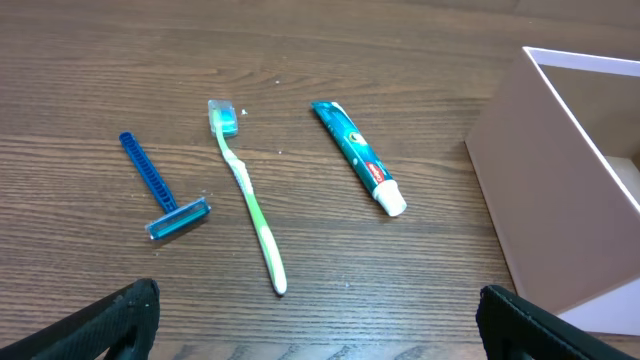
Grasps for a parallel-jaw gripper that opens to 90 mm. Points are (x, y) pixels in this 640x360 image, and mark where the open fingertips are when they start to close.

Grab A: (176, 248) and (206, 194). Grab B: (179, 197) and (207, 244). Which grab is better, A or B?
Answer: B

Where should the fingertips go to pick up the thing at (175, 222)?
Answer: [[134, 242], [224, 208]]

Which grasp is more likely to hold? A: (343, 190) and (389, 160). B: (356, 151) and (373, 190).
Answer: A

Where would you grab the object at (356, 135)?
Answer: [[328, 176], [377, 137]]

